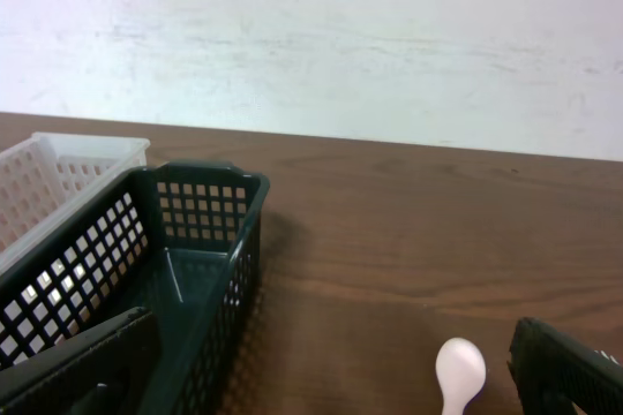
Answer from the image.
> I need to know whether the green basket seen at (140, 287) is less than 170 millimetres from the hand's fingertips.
no
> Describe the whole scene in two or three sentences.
A brown wood-grain tabletop stands in front of a plain, pale wall. On the left are a dark green basket and a white basket, both with grids of holes, and a white spoon-like utensil lies toward the lower right. Black gripper fingers reach in from the lower left and lower right.
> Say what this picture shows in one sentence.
A brown wooden table holds a dark green plastic basket, a white plastic basket and a white spoon, with dark gripper fingers at the edges of the view.
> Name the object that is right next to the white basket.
A dark green basket
